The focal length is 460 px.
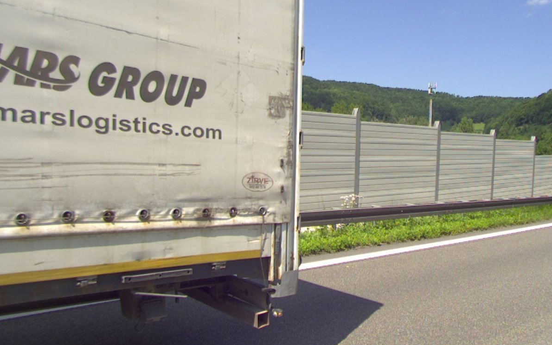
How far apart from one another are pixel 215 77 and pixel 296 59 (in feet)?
2.43

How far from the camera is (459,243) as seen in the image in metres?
9.67

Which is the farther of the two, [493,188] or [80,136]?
[493,188]

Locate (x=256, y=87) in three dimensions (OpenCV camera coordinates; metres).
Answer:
(-0.13, -0.56, 3.17)

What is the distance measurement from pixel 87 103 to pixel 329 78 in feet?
5.56

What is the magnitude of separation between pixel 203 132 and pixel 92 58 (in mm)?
734

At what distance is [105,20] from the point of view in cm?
255

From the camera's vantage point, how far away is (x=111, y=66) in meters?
2.57

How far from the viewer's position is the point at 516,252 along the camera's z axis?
853cm

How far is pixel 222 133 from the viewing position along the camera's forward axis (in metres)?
2.98

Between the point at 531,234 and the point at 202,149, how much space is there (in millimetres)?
10634

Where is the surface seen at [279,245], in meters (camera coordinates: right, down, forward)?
(0.07, 1.24, 8.07)

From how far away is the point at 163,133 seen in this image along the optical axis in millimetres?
2737

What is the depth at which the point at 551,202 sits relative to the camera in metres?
16.3

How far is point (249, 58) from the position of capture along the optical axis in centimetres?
312

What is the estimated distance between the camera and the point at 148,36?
8.94 feet

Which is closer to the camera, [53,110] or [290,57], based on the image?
[53,110]

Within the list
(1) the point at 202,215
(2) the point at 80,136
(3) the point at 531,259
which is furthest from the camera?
(3) the point at 531,259

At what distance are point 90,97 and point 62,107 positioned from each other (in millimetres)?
151

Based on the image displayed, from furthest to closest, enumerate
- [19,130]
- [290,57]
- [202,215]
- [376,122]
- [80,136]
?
1. [376,122]
2. [290,57]
3. [202,215]
4. [80,136]
5. [19,130]

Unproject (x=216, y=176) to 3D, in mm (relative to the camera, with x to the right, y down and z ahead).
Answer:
(-376, 26, 2972)

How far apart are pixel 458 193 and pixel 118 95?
50.4 ft

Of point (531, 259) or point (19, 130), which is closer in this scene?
point (19, 130)
